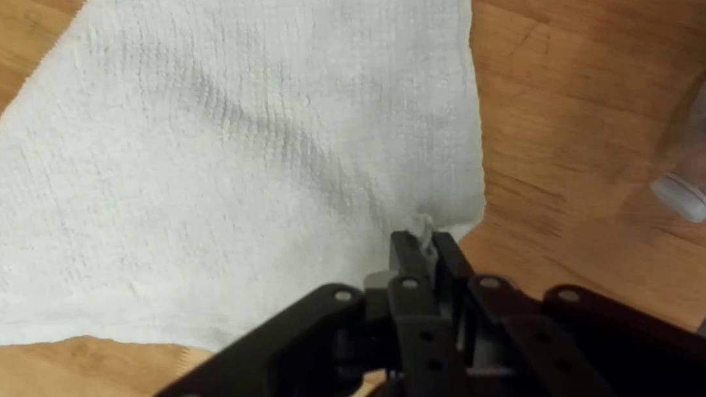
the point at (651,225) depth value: 10.4 inches
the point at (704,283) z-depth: 10.6 inches
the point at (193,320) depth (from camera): 11.5 inches
